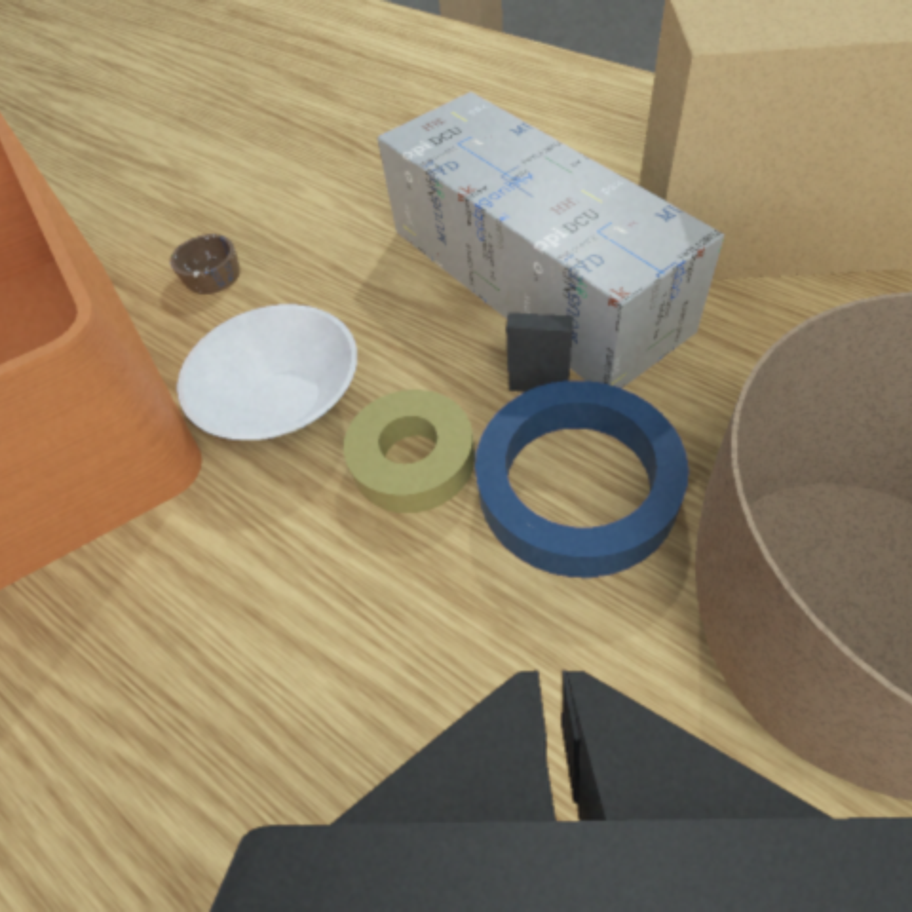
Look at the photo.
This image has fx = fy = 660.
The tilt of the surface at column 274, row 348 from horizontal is 42 deg.
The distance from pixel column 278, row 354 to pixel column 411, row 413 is 4.1 inches.
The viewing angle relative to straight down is 35 deg.
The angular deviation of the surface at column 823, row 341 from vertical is 0 deg.
